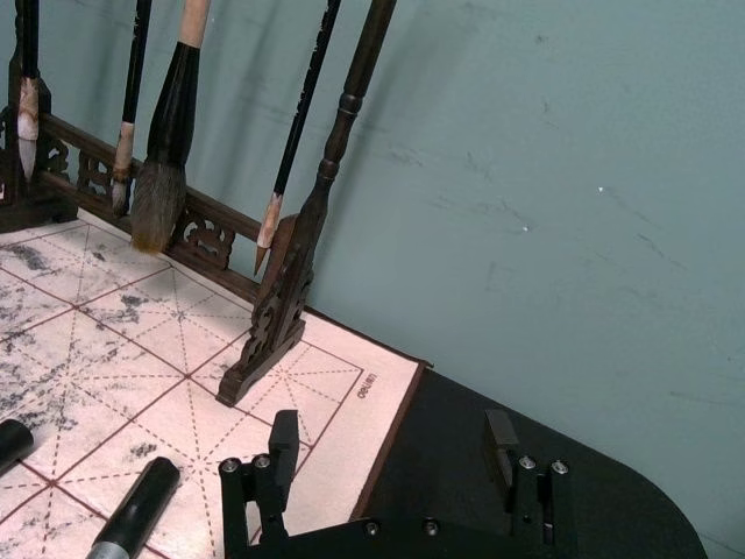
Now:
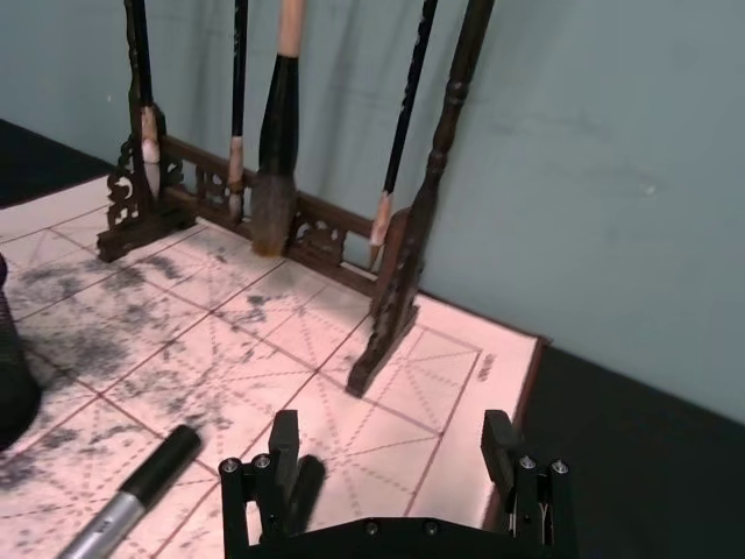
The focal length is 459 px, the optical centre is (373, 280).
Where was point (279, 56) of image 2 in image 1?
[179, 43]
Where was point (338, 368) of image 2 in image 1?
[211, 375]
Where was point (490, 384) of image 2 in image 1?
[369, 402]
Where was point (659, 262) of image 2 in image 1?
[530, 295]
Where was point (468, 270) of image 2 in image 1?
[359, 292]
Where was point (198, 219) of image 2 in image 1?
[79, 213]
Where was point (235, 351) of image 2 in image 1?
[96, 349]
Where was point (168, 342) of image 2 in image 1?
[14, 334]
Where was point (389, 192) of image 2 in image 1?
[279, 194]
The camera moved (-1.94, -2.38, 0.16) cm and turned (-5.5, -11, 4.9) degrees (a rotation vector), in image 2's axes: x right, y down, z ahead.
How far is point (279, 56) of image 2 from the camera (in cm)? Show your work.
In image 1: (179, 43)
Lens distortion: small
Without the rotation = (179, 43) rotated by (5.5, 11, -4.9) degrees = (248, 16)
Disparity in y = 16 - 56 = -40 px
Pixels from centre = 16 - 280 = -264 px
Depth = (focal length · move down - pixels from centre · move ahead) / disparity = (459 · (-2.38) - (-264) · 0.16) / (-40) = (-1092.42 - (-42.24)) / (-40) = -1050.18 / (-40) = 26.3 cm
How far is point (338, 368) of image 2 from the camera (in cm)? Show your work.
In image 1: (211, 375)
Lens distortion: small
Without the rotation = (211, 375) rotated by (5.5, 11, -4.9) degrees = (313, 336)
Disparity in y = 336 - 368 = -32 px
Pixels from centre = 336 - 280 = 56 px
Depth = (focal length · move down - pixels from centre · move ahead) / disparity = (459 · (-2.38) - 56 · 0.16) / (-32) = (-1092.42 - 8.96) / (-32) = -1101.38 / (-32) = 34.4 cm
